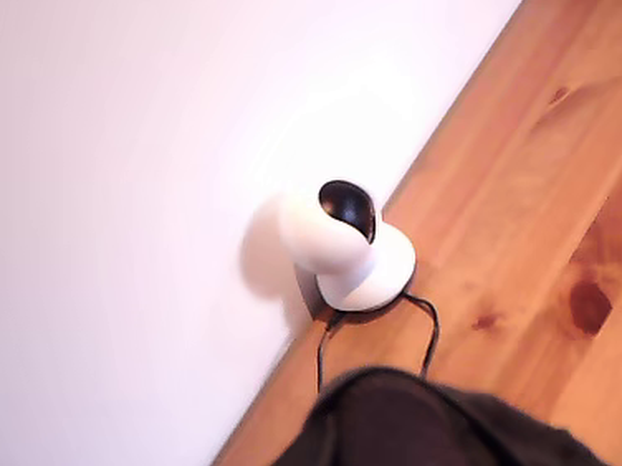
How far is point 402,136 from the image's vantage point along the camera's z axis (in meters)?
0.690

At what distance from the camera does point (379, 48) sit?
0.649 metres

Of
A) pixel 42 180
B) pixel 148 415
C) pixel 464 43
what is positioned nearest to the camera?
pixel 42 180

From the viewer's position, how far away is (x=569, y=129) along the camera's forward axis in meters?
0.616

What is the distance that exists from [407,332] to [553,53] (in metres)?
0.294

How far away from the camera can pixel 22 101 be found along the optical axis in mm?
467

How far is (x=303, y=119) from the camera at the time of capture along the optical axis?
613 mm

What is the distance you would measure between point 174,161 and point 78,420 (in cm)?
20.0

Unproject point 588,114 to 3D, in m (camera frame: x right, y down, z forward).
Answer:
(0.226, -0.096, 0.615)

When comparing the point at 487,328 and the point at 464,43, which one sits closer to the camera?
the point at 487,328

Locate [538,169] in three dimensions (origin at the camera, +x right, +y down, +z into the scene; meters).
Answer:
(0.185, -0.052, 0.611)

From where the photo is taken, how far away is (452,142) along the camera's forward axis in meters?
0.688

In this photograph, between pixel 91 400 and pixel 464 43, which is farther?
pixel 464 43

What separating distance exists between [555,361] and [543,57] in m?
0.311

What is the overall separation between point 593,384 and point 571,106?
25.7 cm

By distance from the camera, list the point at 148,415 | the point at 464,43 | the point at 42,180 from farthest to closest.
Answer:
the point at 464,43 > the point at 148,415 > the point at 42,180

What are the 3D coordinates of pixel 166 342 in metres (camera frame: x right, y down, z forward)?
(-0.111, 0.085, 0.573)

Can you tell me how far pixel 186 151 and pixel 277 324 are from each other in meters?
0.177

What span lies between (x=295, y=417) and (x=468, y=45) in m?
0.384

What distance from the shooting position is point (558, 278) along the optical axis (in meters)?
0.538

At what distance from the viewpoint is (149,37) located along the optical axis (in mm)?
513

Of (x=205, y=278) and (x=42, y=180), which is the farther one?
(x=205, y=278)

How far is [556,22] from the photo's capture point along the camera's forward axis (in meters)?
0.703
